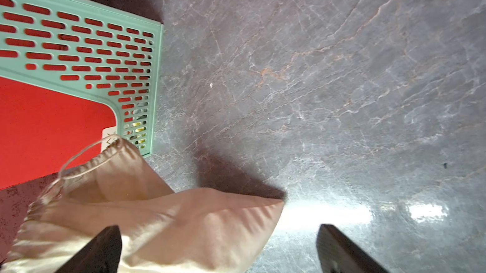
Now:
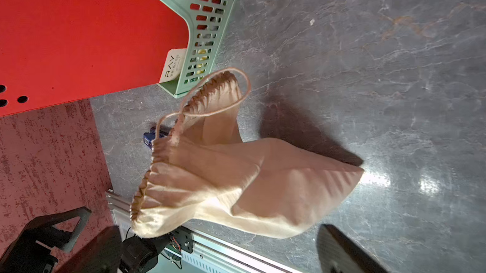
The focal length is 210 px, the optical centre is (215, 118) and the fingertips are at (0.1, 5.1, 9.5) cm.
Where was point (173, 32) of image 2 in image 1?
[103, 116]
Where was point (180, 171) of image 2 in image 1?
[49, 226]
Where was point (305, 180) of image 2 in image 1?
[222, 221]
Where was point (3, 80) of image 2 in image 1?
out of view
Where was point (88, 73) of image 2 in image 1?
[19, 160]
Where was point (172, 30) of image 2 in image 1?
[102, 114]
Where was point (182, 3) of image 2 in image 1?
[98, 93]
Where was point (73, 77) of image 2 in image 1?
[4, 166]
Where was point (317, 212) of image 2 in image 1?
[239, 252]
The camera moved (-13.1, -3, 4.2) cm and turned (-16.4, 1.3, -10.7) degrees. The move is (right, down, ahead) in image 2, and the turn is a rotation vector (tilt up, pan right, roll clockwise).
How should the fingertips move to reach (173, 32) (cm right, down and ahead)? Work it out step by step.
Match in image 1: (103, 116)
Lens distortion: small
With the camera's turn undone = (103, 116) rotated by (16.4, -1.3, 10.7) degrees = (98, 31)
Disparity in x = 98 - 173 = -75 px
Pixels from centre = 98 - 215 = -117 px
Depth = (focal length · move right - pixels from centre · move ahead) / disparity = (210 · (-13.1) - (-117) · 4.2) / (-75) = (-2751 - (-491.4)) / (-75) = -2259.6 / (-75) = 30.1 cm
Right of the camera ≈ -6.1 cm
Down from the camera ≈ -11.5 cm
Offset = (right, down, depth) - fingertips = (-6.1, -11.5, 30.1) - (0.1, 5.1, 9.5) = (-6.2, -16.6, 20.6) cm
Is that point where the fingertips would close? no
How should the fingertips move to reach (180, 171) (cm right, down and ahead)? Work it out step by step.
Match in image 1: (49, 226)
Lens distortion: small
With the camera's turn undone = (49, 226) rotated by (16.4, -1.3, 10.7) degrees = (44, 130)
Disparity in x = 44 - 180 = -136 px
Pixels from centre = 44 - 215 = -171 px
Depth = (focal length · move right - pixels from centre · move ahead) / disparity = (210 · (-13.1) - (-171) · 4.2) / (-136) = (-2751 - (-718.2)) / (-136) = -2032.8 / (-136) = 14.9 cm
Right of the camera ≈ -2.5 cm
Down from the camera ≈ 3.5 cm
Offset = (right, down, depth) - fingertips = (-2.5, 3.5, 14.9) - (0.1, 5.1, 9.5) = (-2.6, -1.6, 5.4) cm
Is that point where the fingertips would close? no
